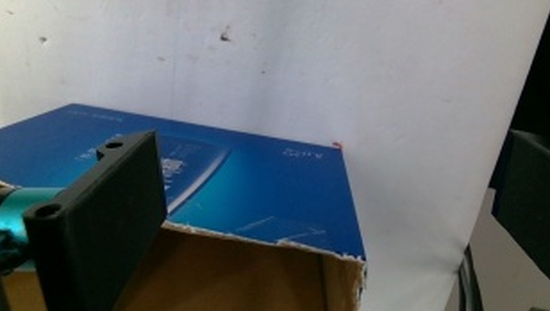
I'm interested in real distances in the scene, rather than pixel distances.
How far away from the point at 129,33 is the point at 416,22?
0.240 meters

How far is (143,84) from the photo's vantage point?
1.126 feet

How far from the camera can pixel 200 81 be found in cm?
33.8

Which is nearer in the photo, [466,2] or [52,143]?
[52,143]

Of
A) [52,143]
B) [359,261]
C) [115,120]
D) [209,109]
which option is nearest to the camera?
[359,261]

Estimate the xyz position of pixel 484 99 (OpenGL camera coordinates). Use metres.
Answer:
(0.183, 0.049, -0.326)

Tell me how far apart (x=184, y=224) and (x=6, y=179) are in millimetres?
101

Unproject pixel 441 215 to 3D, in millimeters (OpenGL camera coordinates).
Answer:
(162, -58, -369)

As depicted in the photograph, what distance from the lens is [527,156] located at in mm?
87

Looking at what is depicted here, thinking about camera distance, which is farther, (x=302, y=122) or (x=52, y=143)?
(x=302, y=122)

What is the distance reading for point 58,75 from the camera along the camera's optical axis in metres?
0.346

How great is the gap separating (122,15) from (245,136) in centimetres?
14.4

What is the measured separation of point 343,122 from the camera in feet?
1.123

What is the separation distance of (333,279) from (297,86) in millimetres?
160

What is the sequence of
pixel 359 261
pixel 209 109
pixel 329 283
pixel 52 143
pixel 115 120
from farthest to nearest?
1. pixel 209 109
2. pixel 115 120
3. pixel 329 283
4. pixel 52 143
5. pixel 359 261

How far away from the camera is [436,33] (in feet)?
1.016

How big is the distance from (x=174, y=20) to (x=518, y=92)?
301 mm

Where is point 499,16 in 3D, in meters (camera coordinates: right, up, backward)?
(0.183, 0.113, -0.302)

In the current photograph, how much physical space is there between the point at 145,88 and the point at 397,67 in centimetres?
21.9

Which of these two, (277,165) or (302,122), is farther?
(302,122)

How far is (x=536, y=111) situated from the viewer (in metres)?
0.420

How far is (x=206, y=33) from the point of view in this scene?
0.323 meters

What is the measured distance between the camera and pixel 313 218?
224mm
